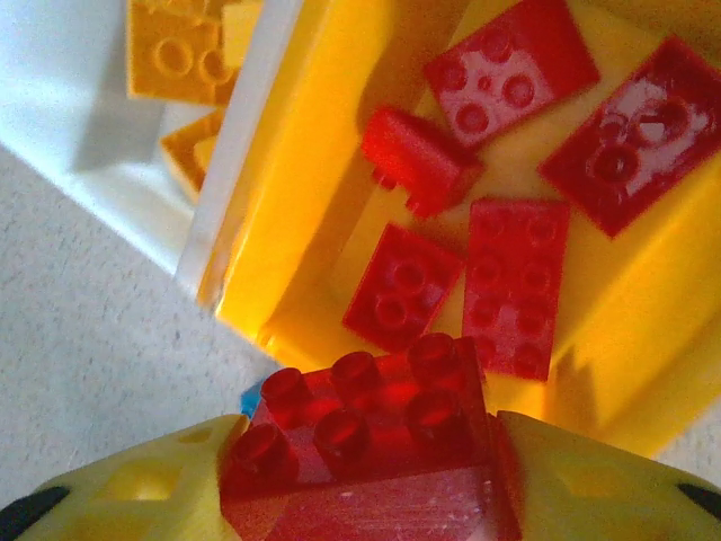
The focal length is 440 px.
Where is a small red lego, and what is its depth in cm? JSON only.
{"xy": [526, 61], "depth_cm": 13.7}
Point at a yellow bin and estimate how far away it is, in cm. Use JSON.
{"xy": [637, 352], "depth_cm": 11.7}
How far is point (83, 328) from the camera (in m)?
0.30
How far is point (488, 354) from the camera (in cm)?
16.0
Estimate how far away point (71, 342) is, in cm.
31.3
